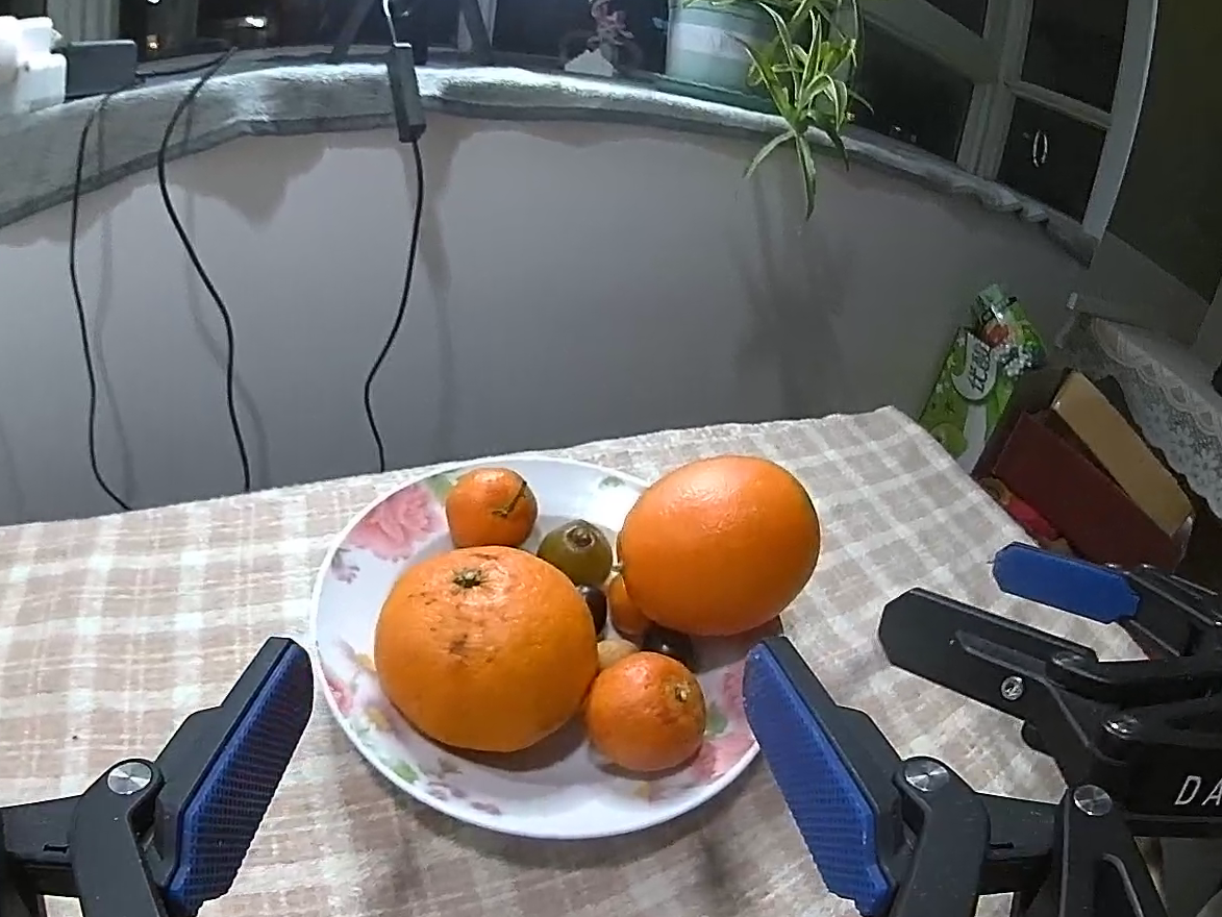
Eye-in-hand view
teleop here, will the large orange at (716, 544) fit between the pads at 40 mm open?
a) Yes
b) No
b) No

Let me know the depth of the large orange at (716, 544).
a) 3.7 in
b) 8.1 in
b) 8.1 in

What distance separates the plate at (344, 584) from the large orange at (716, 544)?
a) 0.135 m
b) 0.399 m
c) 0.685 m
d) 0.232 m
a) 0.135 m

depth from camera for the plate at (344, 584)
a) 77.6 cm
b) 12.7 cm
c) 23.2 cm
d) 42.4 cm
c) 23.2 cm

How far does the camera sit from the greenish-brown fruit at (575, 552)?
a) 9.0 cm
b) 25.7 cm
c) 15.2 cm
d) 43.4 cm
b) 25.7 cm

